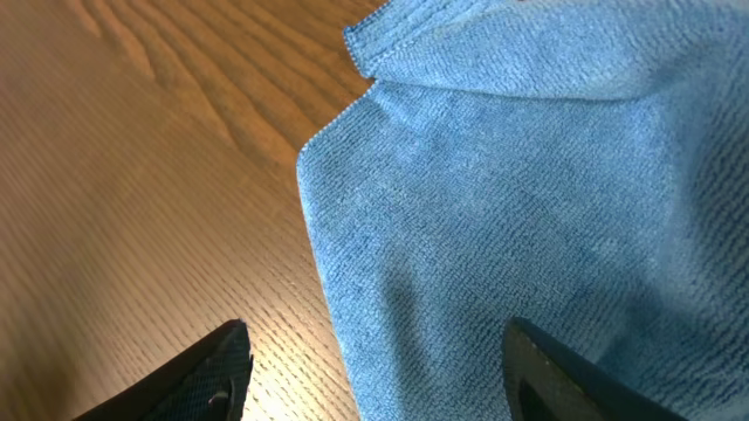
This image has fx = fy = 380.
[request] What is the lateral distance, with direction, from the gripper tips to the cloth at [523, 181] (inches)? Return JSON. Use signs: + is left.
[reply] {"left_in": -2.4}
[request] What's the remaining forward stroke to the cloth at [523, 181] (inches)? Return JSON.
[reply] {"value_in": 2.9}
